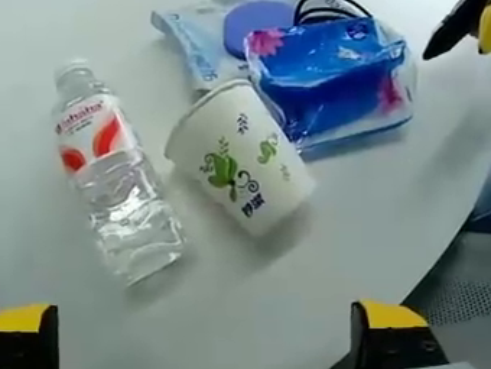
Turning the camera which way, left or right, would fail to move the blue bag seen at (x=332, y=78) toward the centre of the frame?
Left
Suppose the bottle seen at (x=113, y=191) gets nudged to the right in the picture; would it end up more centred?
Yes
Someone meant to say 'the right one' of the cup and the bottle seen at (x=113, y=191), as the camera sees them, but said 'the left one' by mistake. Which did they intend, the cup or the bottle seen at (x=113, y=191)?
The cup
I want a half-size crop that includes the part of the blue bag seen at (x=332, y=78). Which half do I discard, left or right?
Left
